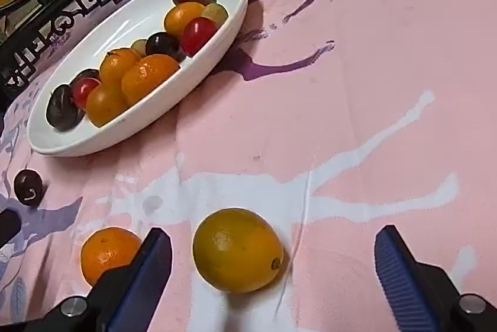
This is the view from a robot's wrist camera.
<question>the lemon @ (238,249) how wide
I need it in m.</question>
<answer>It measures about 0.036 m.</answer>
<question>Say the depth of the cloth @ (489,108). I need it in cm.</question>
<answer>15.5 cm or so.</answer>
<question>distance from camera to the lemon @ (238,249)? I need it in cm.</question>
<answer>Close to 13.7 cm.</answer>
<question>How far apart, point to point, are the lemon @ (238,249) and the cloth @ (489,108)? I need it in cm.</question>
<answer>approx 13.3 cm</answer>
